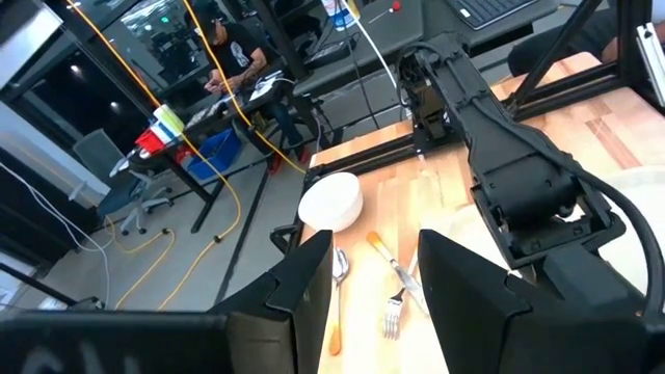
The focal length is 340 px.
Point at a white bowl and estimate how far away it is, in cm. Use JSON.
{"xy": [330, 203], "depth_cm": 76.2}
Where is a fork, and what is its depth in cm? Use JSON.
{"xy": [393, 306], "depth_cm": 53.3}
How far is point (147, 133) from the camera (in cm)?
240.5
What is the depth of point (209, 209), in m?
3.18
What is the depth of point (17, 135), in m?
3.77
